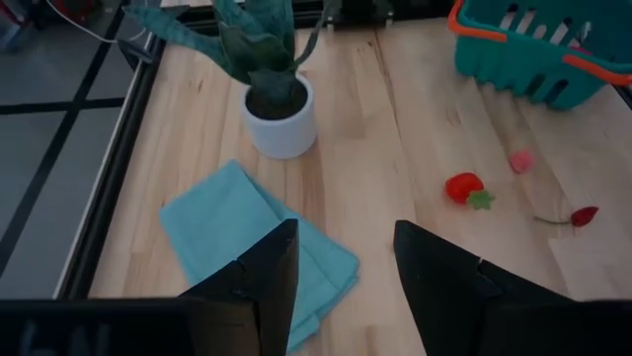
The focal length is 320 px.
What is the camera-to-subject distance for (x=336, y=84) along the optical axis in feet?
1.694

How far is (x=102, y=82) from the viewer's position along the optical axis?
1877 mm

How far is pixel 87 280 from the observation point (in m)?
0.365

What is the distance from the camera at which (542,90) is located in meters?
0.445

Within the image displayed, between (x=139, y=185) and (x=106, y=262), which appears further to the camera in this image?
(x=139, y=185)

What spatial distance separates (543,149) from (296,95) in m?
0.340

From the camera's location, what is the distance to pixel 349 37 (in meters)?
0.579

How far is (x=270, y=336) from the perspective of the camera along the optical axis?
68mm

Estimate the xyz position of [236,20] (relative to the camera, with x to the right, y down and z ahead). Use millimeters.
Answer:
(-81, -159, 314)

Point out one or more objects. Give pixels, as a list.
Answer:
- light blue cloth (256, 237)

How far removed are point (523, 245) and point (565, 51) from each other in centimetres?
23.7

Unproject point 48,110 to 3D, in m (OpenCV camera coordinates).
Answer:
(-1.519, -0.400, 1.782)

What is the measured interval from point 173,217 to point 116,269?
0.087m

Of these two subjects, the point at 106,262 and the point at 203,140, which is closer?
the point at 106,262

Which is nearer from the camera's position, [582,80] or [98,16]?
[582,80]

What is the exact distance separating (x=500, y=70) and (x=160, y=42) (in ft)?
1.906

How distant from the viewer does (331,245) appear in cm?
36.9

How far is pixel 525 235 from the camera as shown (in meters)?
0.368
